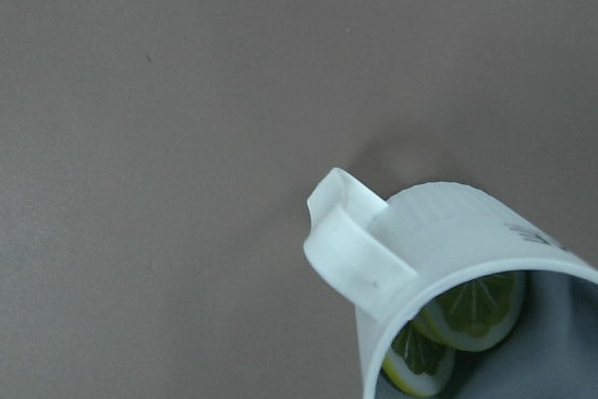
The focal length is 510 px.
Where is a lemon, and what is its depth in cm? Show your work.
Position in the image: (474, 315)
Edges: (429, 339), (524, 291)
Apparent span = √((524 - 429)² + (339 - 291)²) = 106 px
True span ≈ 4.0 cm
Distance from the camera = focal length · true span / apparent span = 510 · 4.0 / 106 = 19.2 cm
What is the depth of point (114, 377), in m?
0.23
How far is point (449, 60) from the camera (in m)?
0.21
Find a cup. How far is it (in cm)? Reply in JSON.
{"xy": [474, 229], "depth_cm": 16.3}
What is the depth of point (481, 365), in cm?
19.3
